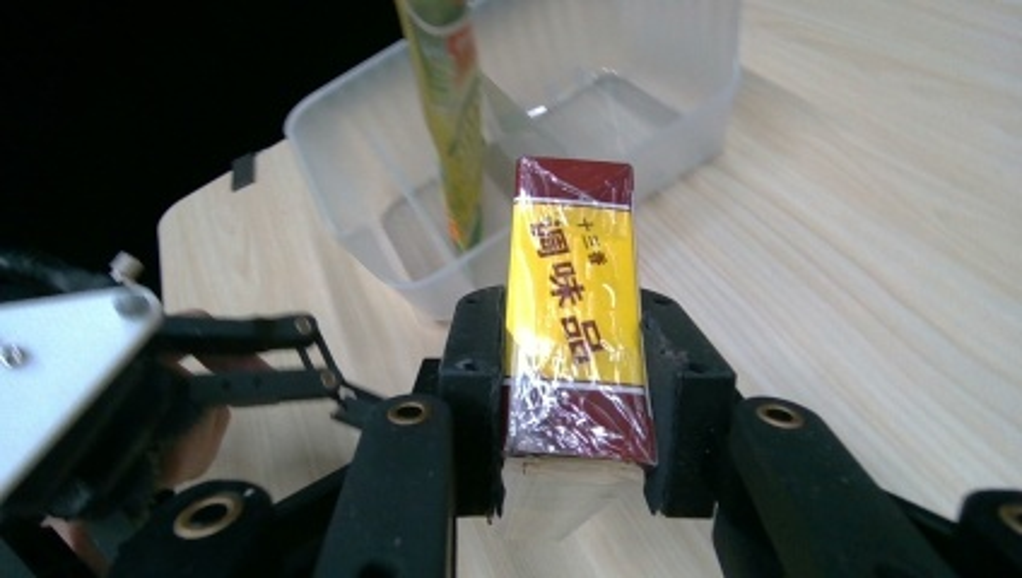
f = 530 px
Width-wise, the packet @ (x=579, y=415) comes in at 2.2 centimetres.
